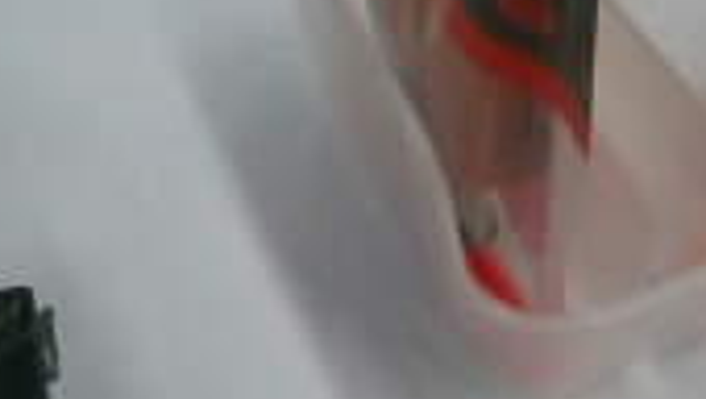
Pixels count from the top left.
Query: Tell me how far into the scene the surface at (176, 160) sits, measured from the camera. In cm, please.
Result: 27.5 cm
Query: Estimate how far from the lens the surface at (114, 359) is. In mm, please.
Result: 235 mm
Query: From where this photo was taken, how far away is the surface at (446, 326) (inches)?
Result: 9.1 in
